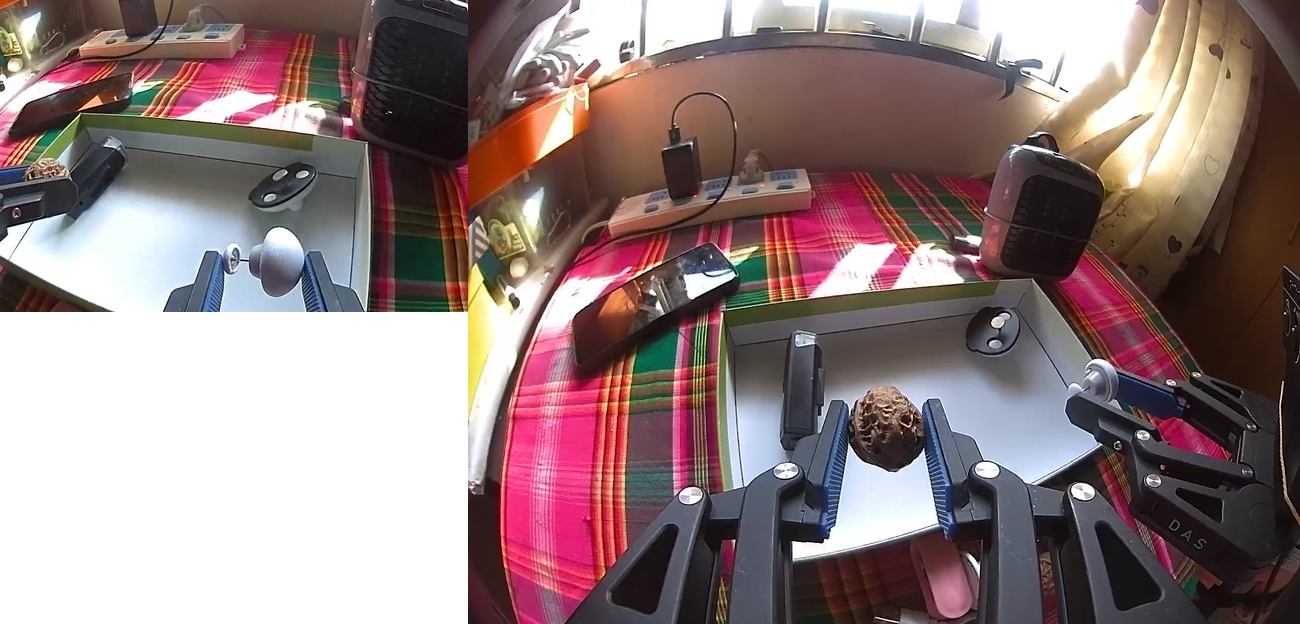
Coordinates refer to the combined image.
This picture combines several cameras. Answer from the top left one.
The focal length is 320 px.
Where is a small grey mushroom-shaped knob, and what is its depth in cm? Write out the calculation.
Pixel: (279, 259)
Edges: (263, 240), (295, 286)
Size in pixels = √((295 - 263)² + (286 - 240)²) = 56 px
True size ≈ 2.1 cm
Depth = focal length · true size / size in pixels = 320 · 2.1 / 56 = 12.0 cm
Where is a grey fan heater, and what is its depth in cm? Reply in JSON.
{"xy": [430, 74], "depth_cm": 19.0}
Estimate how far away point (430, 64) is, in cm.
18.6
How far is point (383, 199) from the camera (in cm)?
21.8
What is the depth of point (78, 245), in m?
0.192
